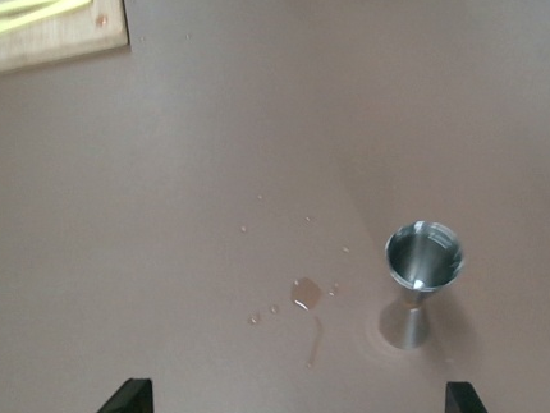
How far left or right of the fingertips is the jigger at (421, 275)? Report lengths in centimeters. right: 7.4 cm
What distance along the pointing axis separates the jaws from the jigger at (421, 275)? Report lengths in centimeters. about 19.7 cm
